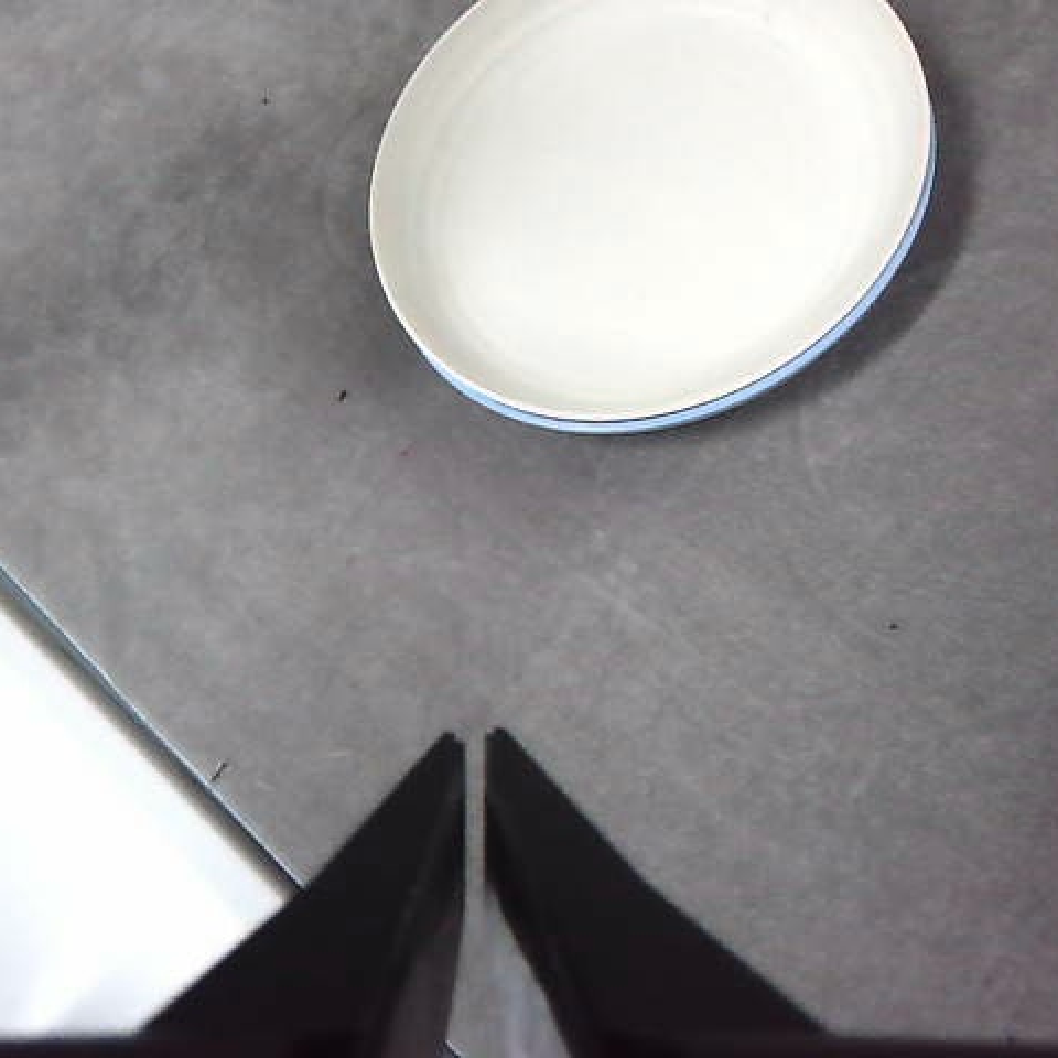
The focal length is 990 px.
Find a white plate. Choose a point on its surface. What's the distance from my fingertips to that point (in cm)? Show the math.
Where the fingertips would meet: at (477, 764), depth ~ 12.3 cm
White plate: at (640, 203), depth ~ 38.7 cm
Forward = object depth - fingertip depth = 38.7 - 12.3 = 26.4 cm
Right of the fingertips ~ 6.5 cm
Down from the fingertips ~ -15.5 cm
Total distance = sqrt(forward**2 + right**2 + down**2) = sqrt(26.4**2 + 6.5**2 + (-15.5)**2) = 31.3 cm
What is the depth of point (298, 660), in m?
0.381
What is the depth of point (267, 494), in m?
0.413
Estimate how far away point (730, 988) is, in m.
0.071
